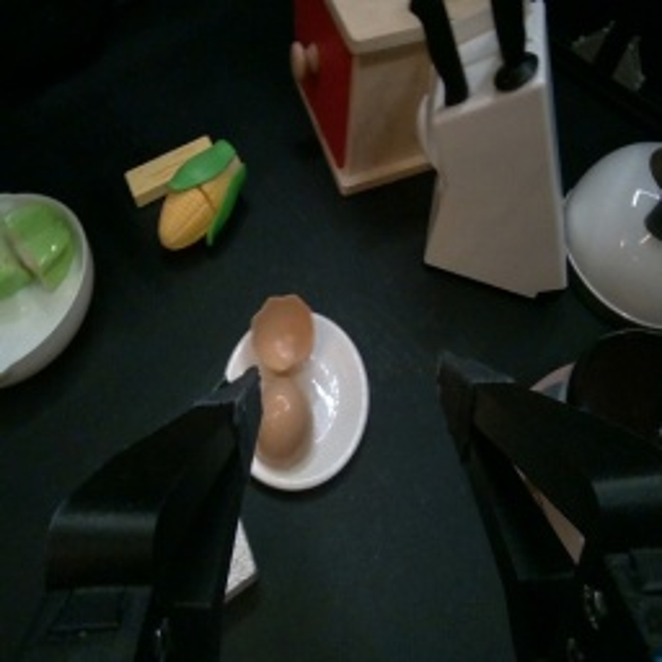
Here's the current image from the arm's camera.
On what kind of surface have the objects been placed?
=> The objects have been placed on a dark, nearly black surface.
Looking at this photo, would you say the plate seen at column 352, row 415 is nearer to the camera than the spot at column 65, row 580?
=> No.
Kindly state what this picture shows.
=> The picture shows a black gripper above a dark surface on which toy food, white dishes, a knife block and a red and wooden box are arranged.
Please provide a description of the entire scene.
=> Two brown eggshell pieces rest in a small white dish at the centre of a dark surface, with a toy corn cob beside a light wooden block and a white bowl of green pieces to the left. A red and wooden box and a pale knife block holding black-handled utensils stand towards the top, while a shiny white rounded object with a black handle is at the right edge. The two black jaws of a gripper extend into the view from below.
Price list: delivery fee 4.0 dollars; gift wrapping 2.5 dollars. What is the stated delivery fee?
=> The stated delivery fee is 4.0 dollars.
